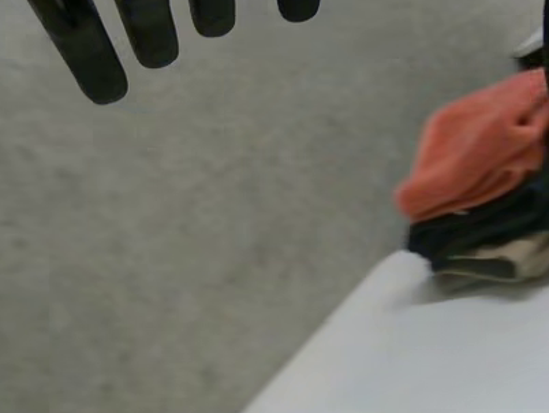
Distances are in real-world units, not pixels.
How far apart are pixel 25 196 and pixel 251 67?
446 millimetres

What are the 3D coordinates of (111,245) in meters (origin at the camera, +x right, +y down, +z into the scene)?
(-0.211, 0.051, 0.712)

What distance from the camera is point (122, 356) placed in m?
0.680

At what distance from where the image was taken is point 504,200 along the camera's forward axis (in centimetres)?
54.5

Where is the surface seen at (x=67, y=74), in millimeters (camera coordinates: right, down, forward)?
(-276, -176, 740)

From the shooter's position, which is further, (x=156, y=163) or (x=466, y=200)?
(x=156, y=163)

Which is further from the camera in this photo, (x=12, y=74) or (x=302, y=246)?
(x=302, y=246)

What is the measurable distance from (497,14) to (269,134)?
1.101m

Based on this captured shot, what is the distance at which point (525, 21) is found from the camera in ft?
5.769

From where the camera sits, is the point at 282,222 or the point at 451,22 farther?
the point at 451,22

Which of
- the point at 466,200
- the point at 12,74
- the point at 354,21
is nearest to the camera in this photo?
the point at 466,200

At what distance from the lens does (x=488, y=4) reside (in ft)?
5.259

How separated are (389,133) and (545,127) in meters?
0.616

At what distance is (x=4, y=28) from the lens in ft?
2.322

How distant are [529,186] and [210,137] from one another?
19.46 inches

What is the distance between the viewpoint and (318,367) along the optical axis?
73.7 cm

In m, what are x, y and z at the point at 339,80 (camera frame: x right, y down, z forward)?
(0.131, -0.254, 1.077)

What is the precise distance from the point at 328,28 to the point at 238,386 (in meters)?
0.724

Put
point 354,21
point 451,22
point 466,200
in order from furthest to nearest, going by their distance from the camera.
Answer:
point 451,22 > point 354,21 > point 466,200

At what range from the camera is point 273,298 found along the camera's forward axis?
84.2cm

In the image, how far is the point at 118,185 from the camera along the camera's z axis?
0.739 m

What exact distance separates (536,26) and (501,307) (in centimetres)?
157.0

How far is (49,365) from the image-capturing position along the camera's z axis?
24.78 inches
